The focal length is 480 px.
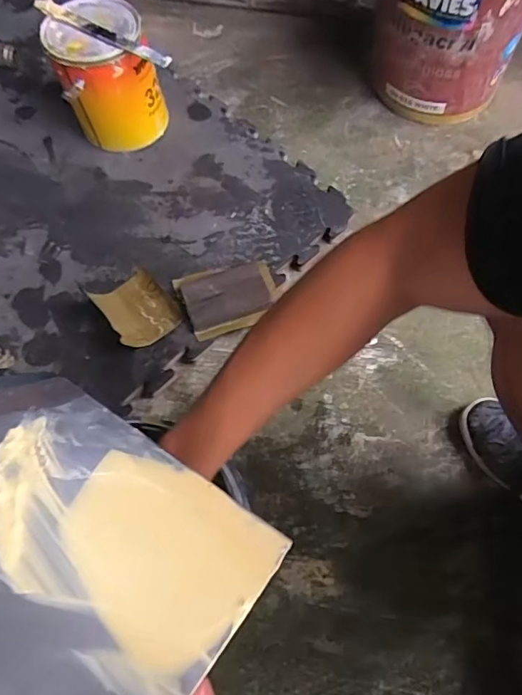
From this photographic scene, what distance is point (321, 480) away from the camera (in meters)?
0.671

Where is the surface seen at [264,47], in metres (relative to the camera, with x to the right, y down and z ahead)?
(0.014, -0.634, 1.074)

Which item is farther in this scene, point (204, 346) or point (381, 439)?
point (204, 346)

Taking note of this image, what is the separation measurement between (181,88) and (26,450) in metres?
0.890

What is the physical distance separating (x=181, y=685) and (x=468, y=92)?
1.009 m

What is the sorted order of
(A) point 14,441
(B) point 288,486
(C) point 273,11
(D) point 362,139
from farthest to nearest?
(C) point 273,11
(D) point 362,139
(B) point 288,486
(A) point 14,441

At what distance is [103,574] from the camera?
29.6 centimetres

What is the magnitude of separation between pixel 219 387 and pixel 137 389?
0.377 meters

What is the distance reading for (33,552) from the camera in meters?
0.306

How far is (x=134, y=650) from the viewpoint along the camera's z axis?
10.81 inches

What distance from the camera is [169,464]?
0.333 metres

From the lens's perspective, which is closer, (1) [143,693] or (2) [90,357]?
(1) [143,693]

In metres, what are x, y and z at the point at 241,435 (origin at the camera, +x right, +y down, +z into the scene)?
(-0.015, 0.073, 0.392)

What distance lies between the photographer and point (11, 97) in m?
1.021

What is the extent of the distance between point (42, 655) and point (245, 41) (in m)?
1.170

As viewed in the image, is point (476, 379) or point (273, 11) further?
point (273, 11)

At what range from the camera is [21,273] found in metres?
0.835

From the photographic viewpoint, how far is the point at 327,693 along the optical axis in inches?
21.94

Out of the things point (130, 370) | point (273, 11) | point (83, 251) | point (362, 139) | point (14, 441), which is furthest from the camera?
point (273, 11)

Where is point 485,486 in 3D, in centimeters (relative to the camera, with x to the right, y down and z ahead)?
(32.2, 20.0, 65.1)

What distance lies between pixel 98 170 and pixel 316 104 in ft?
1.441

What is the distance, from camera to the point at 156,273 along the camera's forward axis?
81.4 centimetres

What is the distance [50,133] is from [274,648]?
3.099 feet
